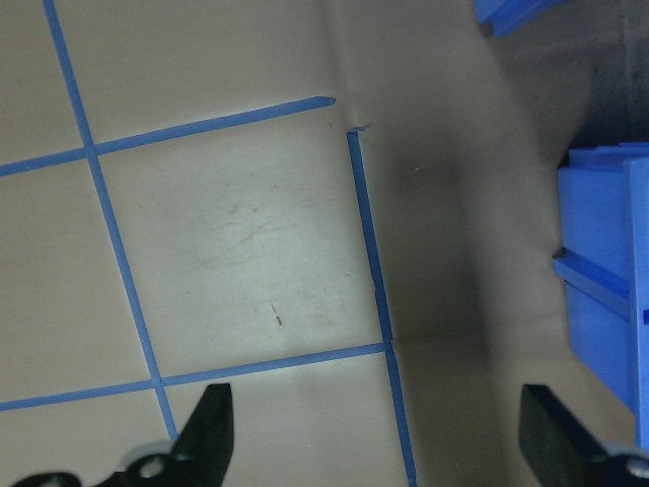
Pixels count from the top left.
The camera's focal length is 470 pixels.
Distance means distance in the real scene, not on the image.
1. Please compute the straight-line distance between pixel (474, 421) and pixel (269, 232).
281 millimetres
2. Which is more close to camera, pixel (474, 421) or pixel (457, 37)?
pixel (457, 37)
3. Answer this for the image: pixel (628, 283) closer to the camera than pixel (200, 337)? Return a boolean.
true
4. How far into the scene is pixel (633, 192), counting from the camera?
289 millimetres
